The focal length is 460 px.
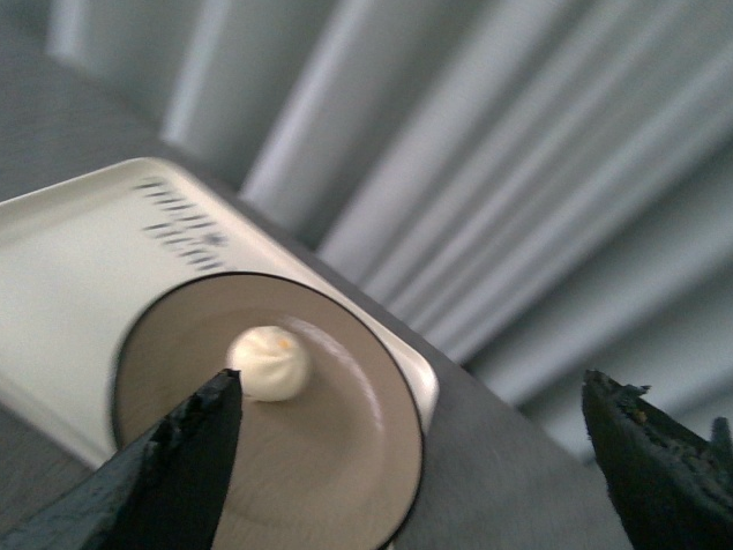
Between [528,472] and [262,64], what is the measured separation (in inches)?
19.87

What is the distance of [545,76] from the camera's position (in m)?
0.370

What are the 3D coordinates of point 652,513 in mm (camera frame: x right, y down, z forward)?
(48, 40, 76)

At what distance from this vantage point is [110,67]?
54.1cm

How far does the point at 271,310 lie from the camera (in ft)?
1.244

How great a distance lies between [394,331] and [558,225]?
8.10 inches

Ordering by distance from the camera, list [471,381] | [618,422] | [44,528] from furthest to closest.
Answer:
[471,381], [618,422], [44,528]

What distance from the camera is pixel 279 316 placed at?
15.03 inches

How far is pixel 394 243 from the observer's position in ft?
1.623

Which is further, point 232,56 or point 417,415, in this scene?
point 232,56

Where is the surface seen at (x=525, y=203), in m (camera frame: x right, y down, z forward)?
(0.147, -0.065, 0.424)

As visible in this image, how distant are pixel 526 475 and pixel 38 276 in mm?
480

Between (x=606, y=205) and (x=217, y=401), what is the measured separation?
1.338 feet

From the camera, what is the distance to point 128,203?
0.434m

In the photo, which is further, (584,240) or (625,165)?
(584,240)

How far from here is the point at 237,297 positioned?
0.364 meters

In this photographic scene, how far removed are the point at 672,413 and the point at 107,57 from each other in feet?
2.432

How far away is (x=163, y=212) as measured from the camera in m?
0.450

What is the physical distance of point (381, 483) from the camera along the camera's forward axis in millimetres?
321

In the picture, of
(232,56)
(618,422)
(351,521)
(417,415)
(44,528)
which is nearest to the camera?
(44,528)

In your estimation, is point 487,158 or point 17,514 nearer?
point 17,514

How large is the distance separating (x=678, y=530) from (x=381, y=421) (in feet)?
0.998

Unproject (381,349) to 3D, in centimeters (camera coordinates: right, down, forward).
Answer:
(1.3, 6.5, 40.2)
